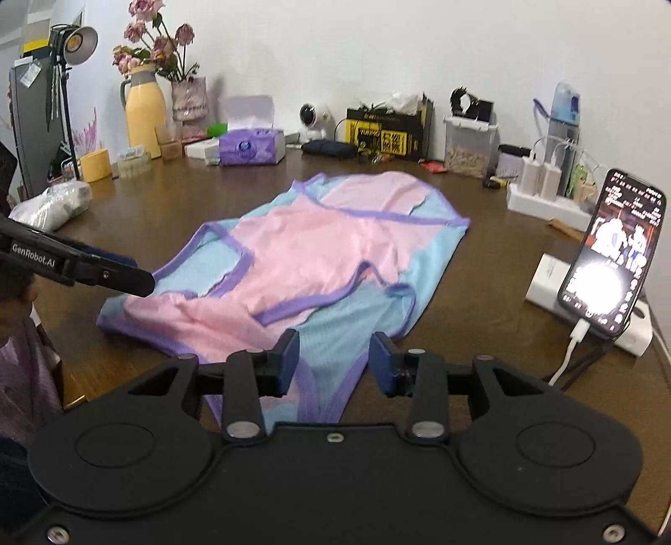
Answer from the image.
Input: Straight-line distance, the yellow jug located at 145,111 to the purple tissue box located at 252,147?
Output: 18.1 in
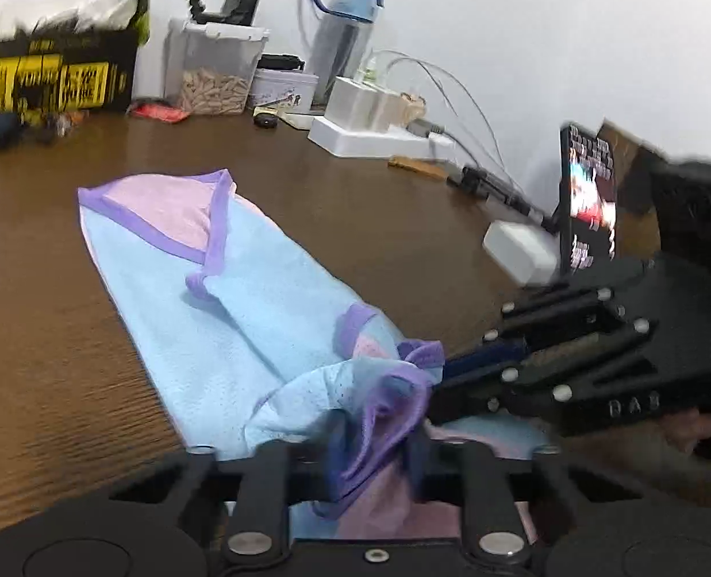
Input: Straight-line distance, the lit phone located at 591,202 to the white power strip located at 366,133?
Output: 11.0 in
